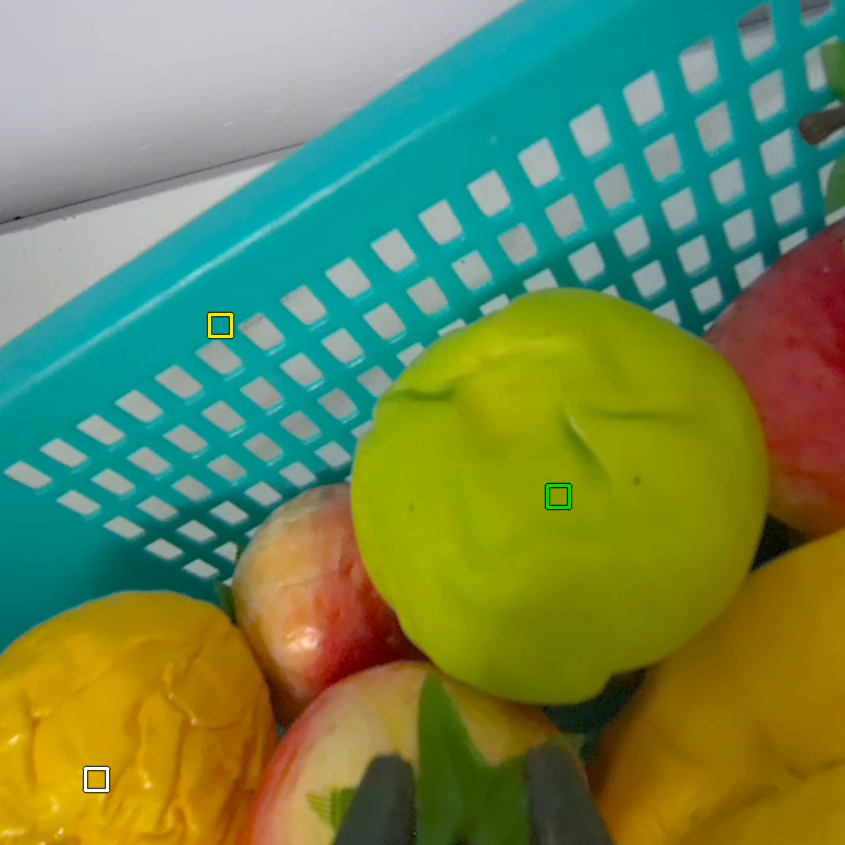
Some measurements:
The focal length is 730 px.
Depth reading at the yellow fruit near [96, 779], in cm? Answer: 13.0 centimeters
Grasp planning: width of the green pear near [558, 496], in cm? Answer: 7.0 centimeters
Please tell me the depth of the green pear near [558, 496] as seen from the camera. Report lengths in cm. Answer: 11.4 centimeters
